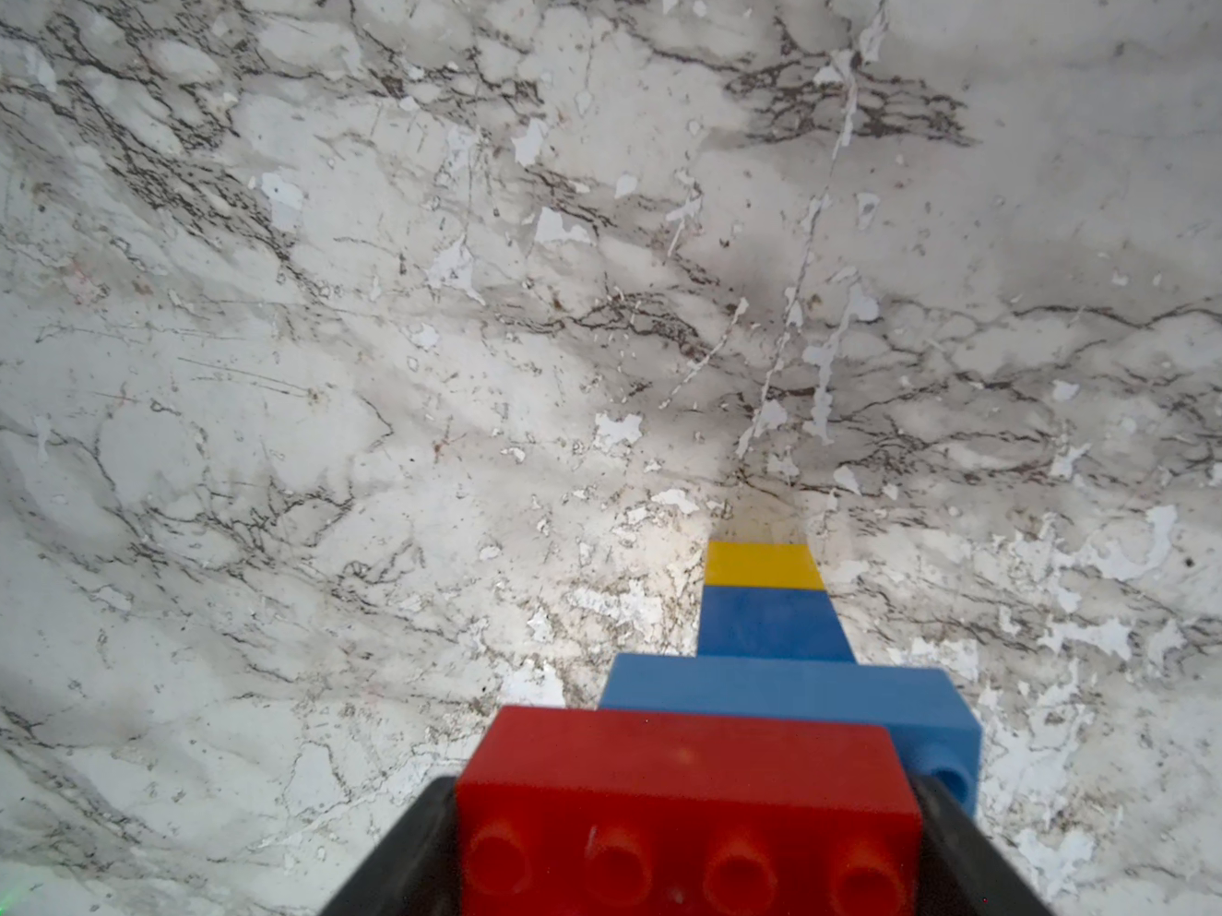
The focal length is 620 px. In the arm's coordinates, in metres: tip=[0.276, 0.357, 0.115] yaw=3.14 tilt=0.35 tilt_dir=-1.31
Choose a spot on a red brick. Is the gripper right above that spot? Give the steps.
Red brick: pixel (686, 778)
Going straight down, the gripper lands at: (668, 819)
Error right in the image ~ 0.004 m
Error up in the image ~ 0.015 m
Image right, in the arm's axes = (cos(yaw), sin(yaw)) = (cos(3.14), sin(3.14)) = (-1.000, 0.002)
Image up, in the arm's axes = (-sin(yaw), cos(yaw)) = (-0.002, -1.000)
Move = error right * image right + error up * image up = 0.004 * (-1.000, 0.002) + 0.015 * (-0.002, -1.000) = (-0.004, -0.015) m
Target = tip + move = (0.276, 0.357) + (-0.004, -0.015) = (0.272, 0.342) m
Length of the move = sqrt((-0.004)**2 + (-0.015)**2) = 0.016 m
Lined up (within 0.02 m)? 0.016 < 0.02, so yes
